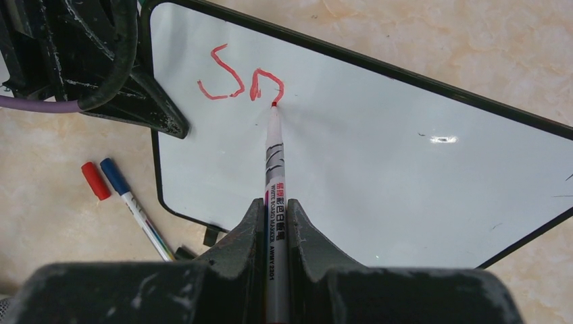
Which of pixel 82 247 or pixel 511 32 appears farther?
pixel 511 32

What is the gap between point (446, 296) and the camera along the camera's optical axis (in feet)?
0.106

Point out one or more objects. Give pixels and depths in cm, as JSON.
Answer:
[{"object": "red cap", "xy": [94, 179], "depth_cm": 30.5}, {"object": "red whiteboard marker", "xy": [275, 163], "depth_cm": 14.5}]

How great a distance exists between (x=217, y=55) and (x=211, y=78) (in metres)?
0.017

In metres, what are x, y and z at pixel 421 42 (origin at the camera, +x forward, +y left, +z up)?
(0.336, -0.156, 0.141)

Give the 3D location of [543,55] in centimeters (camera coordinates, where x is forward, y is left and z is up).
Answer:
(34.6, -30.8, 13.1)

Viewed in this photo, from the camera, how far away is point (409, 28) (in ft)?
1.100

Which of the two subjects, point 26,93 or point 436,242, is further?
point 436,242

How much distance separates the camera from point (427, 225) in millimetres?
232

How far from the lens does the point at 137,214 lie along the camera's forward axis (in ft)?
1.008

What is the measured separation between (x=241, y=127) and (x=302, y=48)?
7.1 centimetres

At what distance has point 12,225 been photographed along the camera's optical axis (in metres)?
0.308

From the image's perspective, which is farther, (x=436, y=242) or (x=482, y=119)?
(x=436, y=242)

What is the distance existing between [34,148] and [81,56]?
7.75 inches

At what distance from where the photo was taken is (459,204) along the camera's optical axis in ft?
0.694

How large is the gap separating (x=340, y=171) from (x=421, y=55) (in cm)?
21.4

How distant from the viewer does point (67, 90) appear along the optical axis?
18.6 centimetres

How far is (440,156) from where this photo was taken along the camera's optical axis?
18.9 cm
